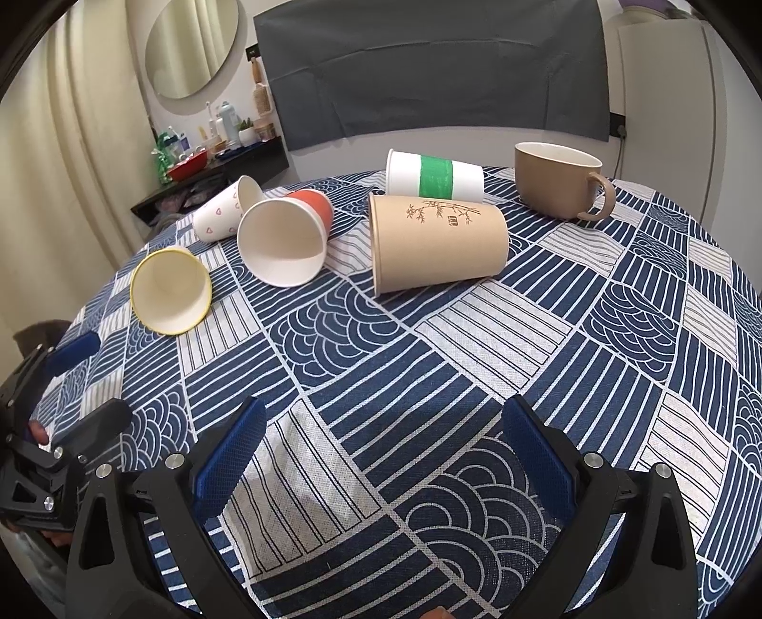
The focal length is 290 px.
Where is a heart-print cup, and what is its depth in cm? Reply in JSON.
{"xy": [215, 222], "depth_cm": 31.5}
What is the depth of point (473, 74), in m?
0.621
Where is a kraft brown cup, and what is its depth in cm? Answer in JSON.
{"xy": [424, 241], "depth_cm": 16.2}
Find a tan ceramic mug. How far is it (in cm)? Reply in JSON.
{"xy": [556, 179], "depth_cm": 21.7}
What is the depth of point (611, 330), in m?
0.146
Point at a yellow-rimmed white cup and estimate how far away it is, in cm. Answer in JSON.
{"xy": [170, 284], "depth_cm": 20.7}
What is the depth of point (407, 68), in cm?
65.0
